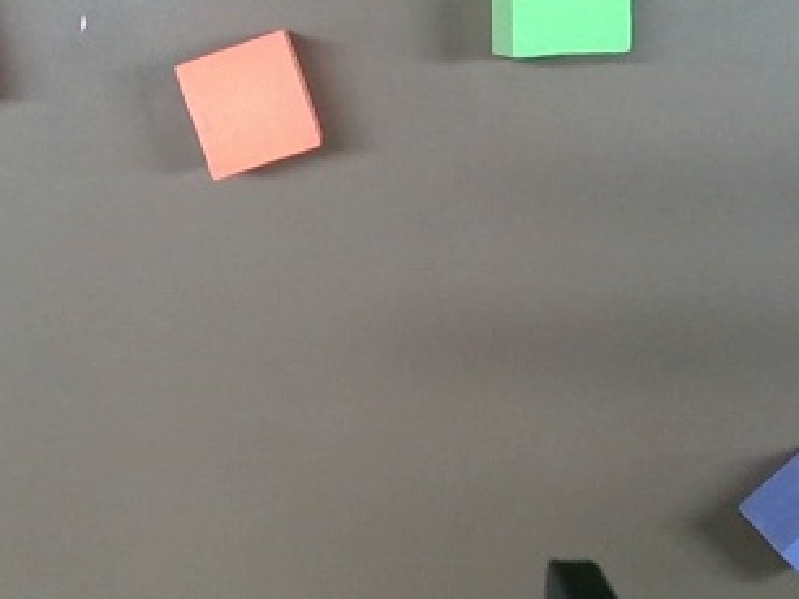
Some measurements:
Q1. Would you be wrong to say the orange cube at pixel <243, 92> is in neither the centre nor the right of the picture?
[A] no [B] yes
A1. A

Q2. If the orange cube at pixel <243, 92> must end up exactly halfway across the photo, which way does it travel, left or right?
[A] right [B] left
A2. A

